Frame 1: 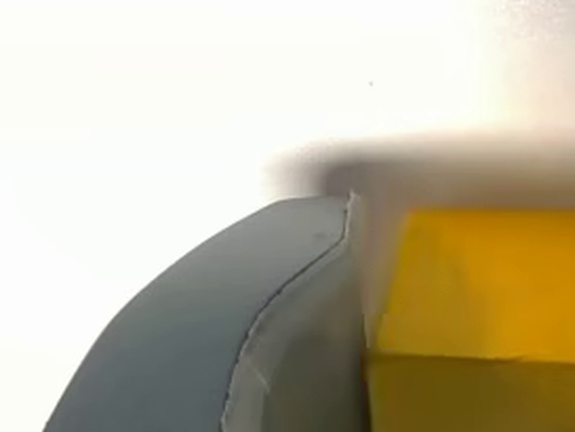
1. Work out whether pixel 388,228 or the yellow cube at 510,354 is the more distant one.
Pixel 388,228, by depth.
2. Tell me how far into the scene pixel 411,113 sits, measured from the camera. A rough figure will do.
14 centimetres from the camera.
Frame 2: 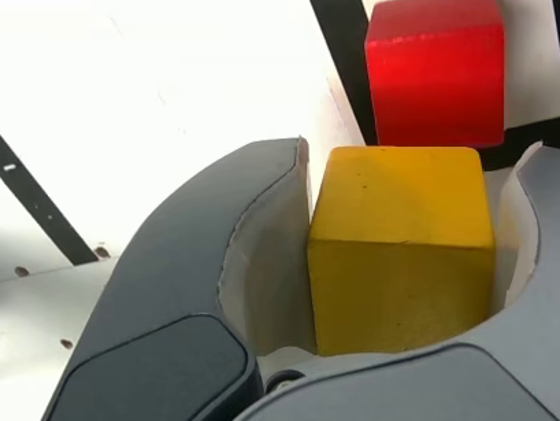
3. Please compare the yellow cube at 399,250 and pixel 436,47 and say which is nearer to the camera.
The yellow cube at 399,250, I think.
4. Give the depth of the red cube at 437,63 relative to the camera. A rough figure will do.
The depth is 16 centimetres.
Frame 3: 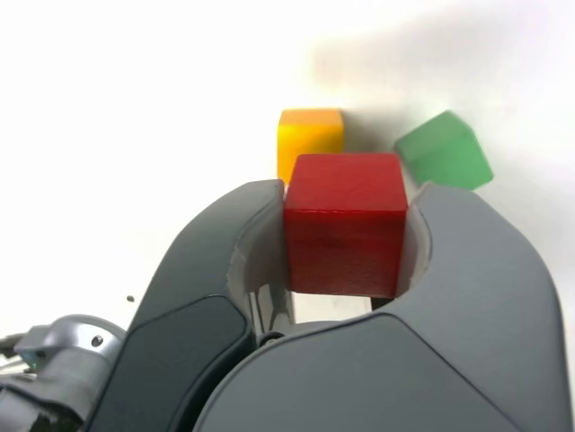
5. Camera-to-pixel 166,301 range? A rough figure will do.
Depth: 8 centimetres.
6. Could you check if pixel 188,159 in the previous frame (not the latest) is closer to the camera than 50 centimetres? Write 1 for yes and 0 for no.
1
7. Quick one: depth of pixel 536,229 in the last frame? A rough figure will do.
The depth is 28 centimetres.
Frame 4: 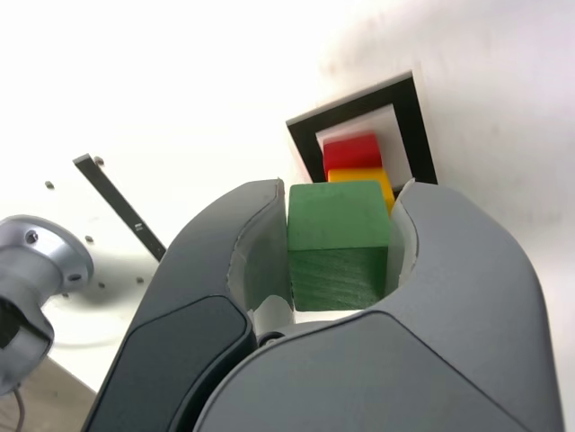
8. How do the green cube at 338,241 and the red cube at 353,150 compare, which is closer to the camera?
The green cube, by the look of it.
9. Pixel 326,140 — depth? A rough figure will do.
Roughly 28 centimetres.
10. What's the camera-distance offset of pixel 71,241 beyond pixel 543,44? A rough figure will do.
My estimate is 13 centimetres.
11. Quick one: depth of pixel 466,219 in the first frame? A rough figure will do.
Depth: 14 centimetres.
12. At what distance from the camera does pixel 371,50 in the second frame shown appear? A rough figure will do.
16 centimetres.
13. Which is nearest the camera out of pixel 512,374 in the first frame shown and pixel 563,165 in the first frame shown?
Pixel 512,374 in the first frame shown is closer to the camera.
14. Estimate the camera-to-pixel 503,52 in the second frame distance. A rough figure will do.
I'd say 15 centimetres.
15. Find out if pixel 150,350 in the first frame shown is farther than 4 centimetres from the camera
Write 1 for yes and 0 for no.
1
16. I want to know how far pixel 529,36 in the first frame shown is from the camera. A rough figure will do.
The depth is 12 centimetres.
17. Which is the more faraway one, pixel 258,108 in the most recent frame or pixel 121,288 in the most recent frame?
Pixel 121,288 in the most recent frame is farther.
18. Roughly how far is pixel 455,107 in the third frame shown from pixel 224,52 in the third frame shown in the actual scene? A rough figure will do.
16 centimetres
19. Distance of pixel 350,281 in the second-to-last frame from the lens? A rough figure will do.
About 12 centimetres.
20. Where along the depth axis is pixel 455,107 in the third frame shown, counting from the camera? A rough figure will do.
Estimated at 23 centimetres.
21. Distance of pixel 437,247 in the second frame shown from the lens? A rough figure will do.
Approximately 11 centimetres.
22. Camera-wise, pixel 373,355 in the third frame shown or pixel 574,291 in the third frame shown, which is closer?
Pixel 373,355 in the third frame shown is closer.
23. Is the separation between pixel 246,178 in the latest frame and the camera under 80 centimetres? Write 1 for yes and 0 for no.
1
